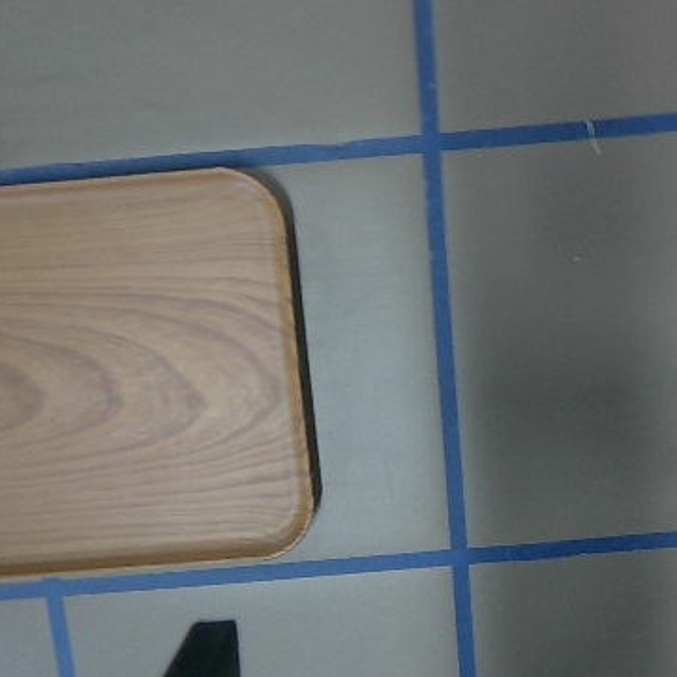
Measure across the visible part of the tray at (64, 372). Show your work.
Actual size ≈ 22.5 cm
Edges: (45, 184), (73, 571)
Apparent size = √((73 - 45)² + (571 - 184)²) = 388 px
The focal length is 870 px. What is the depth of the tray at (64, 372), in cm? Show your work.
Distance from the camera = focal length × actual size / apparent size = 870 × 22.5 / 388 = 50.5 cm
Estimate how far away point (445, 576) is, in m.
0.513
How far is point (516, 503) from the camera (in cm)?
50.5
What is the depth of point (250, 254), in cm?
47.7
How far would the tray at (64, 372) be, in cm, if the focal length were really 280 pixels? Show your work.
Distance from the camera = focal length × actual size / apparent size = 280 × 22.5 / 388 = 16.2 cm
